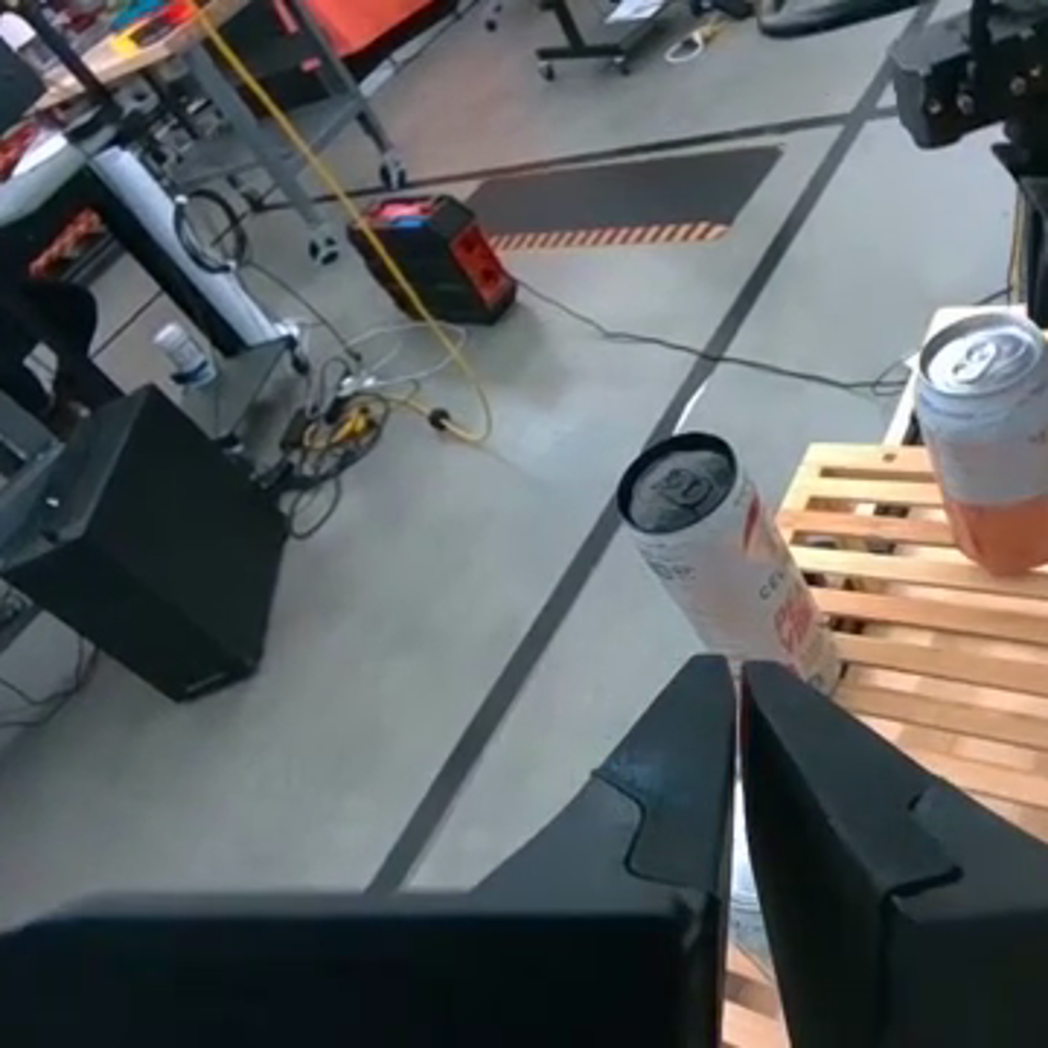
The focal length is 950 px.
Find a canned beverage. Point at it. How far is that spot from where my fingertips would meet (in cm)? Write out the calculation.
Where the fingertips would meet: at (736, 697), depth ≈ 11.0 cm
Canned beverage: at (688, 505), depth ≈ 38.2 cm
Forward = object depth - fingertip depth = 38.2 - 11.0 = 27.2 cm
Right of the fingertips ≈ 0.6 cm
Down from the fingertips ≈ -3.0 cm
Straight-line distance = √(forward² + right² + down²) = √(27.2² + 0.6² + (-3.0)²) = 27.4 cm
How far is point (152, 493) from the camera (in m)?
2.260
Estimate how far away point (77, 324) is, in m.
3.065
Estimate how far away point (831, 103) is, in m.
3.158
